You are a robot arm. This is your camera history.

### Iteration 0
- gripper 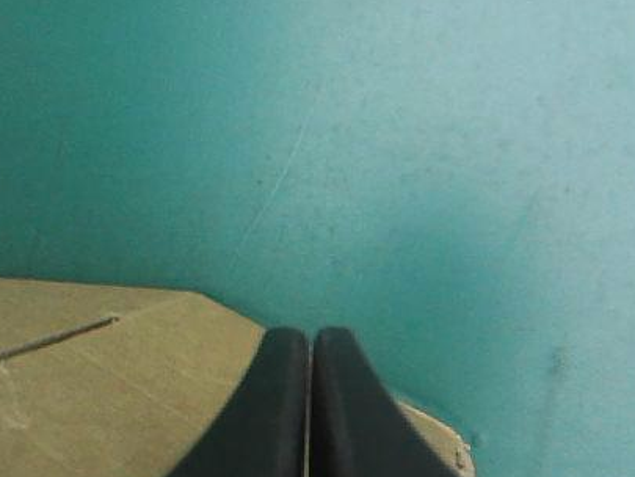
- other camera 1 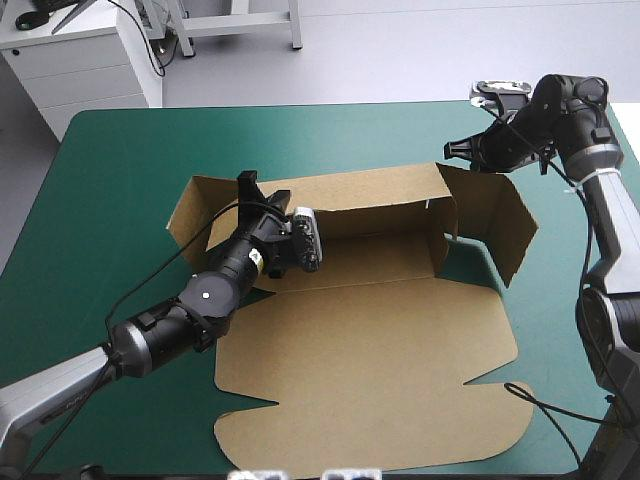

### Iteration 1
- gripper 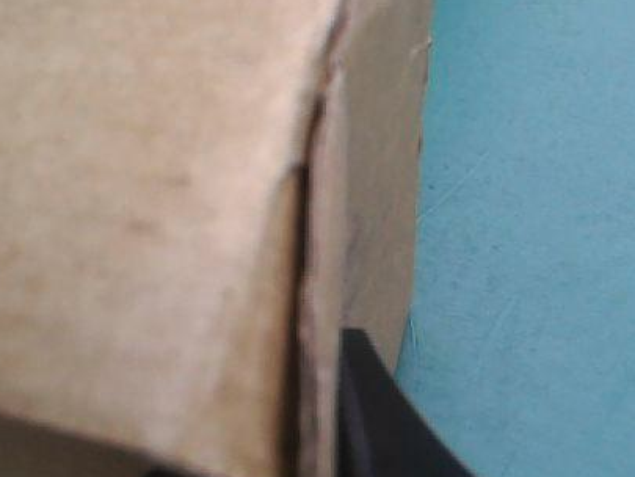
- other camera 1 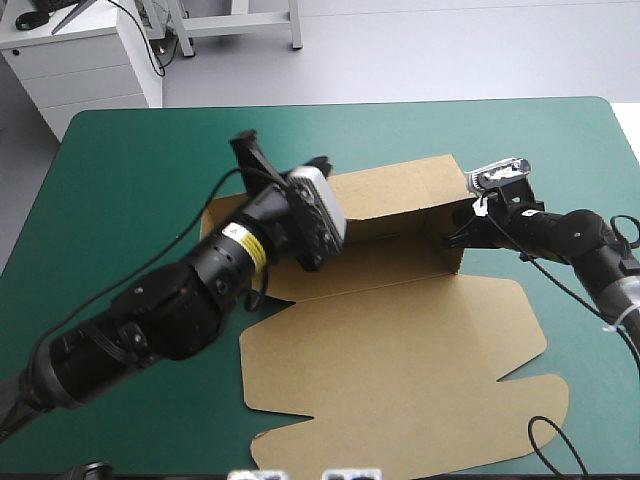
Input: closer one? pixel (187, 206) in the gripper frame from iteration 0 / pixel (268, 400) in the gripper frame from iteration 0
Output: Pixel (268, 400) in the gripper frame from iteration 0 is in front.
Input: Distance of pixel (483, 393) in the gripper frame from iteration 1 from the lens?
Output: Estimated at 250 millimeters.
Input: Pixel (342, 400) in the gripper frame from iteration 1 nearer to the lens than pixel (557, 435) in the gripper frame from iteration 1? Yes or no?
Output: Yes
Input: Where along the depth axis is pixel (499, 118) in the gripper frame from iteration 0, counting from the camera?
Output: I'd say 267 millimeters.
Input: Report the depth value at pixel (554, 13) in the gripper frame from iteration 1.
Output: About 306 millimeters.
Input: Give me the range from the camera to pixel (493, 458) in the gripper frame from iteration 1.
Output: I'd say 243 millimeters.
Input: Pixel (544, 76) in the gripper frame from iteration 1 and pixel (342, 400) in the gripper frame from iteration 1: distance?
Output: About 230 millimeters apart.
